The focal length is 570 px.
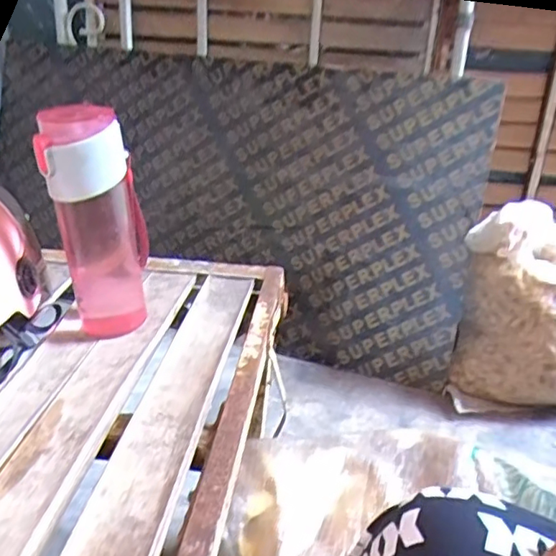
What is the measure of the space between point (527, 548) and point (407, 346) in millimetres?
941

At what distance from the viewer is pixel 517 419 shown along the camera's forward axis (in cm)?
116.8

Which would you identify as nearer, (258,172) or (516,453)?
(516,453)

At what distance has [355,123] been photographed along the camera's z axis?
47.11 inches

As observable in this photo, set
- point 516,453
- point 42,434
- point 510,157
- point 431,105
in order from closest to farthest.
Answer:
point 42,434 < point 516,453 < point 431,105 < point 510,157

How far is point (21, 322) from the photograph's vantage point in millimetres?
567

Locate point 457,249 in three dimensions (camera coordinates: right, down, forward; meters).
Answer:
(0.380, -0.060, 1.214)

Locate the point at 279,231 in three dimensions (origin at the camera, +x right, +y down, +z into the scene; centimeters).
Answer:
(0.4, -10.5, 130.1)

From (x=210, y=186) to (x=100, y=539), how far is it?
3.404 ft

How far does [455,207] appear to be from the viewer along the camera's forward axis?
119.7 centimetres

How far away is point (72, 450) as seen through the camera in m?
0.437

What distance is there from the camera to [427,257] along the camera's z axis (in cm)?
123.2

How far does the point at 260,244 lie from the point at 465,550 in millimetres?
1044

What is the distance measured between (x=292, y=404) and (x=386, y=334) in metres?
0.265

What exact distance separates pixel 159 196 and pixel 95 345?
2.749 feet

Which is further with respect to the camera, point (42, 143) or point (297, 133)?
point (297, 133)

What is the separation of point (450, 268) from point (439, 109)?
342 mm

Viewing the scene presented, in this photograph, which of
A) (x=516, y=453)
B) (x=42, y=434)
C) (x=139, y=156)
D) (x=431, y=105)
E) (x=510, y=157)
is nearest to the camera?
(x=42, y=434)

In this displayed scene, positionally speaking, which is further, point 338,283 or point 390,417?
point 338,283

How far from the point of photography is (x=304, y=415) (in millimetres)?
1138

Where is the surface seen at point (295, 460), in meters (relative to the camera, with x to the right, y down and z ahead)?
(0.021, 0.218, 0.686)

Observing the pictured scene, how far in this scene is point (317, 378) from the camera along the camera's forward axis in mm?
1283

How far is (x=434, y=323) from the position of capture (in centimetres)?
122.9
